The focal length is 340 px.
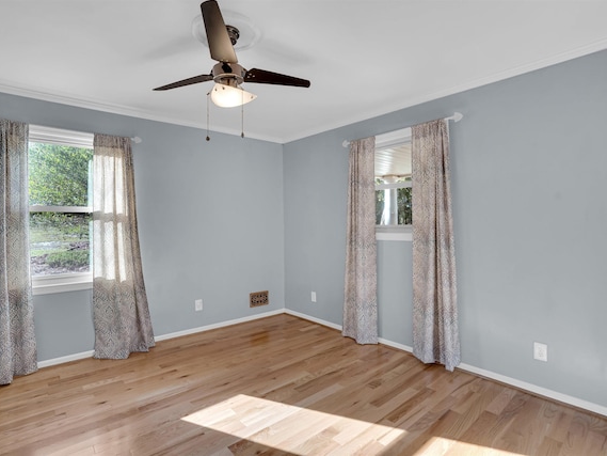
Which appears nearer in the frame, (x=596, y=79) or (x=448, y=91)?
(x=596, y=79)

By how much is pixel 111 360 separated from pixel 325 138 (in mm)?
3385

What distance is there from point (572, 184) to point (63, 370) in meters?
4.41

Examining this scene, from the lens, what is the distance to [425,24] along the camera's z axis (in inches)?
82.1

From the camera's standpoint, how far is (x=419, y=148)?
10.6ft

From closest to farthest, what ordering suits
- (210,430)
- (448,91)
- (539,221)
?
(210,430) → (539,221) → (448,91)

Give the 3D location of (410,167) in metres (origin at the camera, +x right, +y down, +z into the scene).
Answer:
(1.11, -0.63, 3.54)

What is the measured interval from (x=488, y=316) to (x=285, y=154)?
3.26m

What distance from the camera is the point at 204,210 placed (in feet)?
13.6

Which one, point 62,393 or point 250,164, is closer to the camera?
point 62,393

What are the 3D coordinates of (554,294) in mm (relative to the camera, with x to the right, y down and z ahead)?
(1849, 488, 2531)

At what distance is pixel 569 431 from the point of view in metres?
2.13

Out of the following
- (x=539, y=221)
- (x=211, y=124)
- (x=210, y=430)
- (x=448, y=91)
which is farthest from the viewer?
(x=211, y=124)

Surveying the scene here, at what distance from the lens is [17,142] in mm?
2886

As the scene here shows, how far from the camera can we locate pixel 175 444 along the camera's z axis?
79.5 inches

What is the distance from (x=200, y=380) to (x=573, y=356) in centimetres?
285

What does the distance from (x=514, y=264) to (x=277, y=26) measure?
97.1 inches

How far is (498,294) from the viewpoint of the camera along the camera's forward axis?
111 inches

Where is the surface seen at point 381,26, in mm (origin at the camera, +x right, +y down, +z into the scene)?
(479, -1243, 2101)

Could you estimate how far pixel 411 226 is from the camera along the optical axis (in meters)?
3.47

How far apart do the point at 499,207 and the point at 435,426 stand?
173 cm

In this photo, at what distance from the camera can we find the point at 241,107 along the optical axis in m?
3.57
